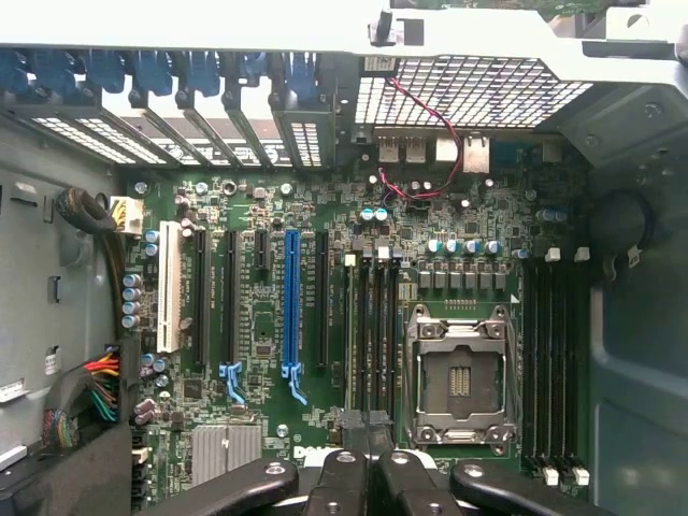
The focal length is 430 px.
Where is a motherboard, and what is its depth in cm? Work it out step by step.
Pixel: (299, 301)
Edges: (128, 330), (585, 316)
Size in the image = sqrt((585 - 128)^2 + (330 - 316)^2) = 457 px
True size: about 31.9 cm
Depth = focal length * true size / size in the image = 430 * 31.9 / 457 = 30.0 cm
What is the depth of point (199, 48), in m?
0.146
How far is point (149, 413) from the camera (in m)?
0.285
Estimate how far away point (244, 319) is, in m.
0.293
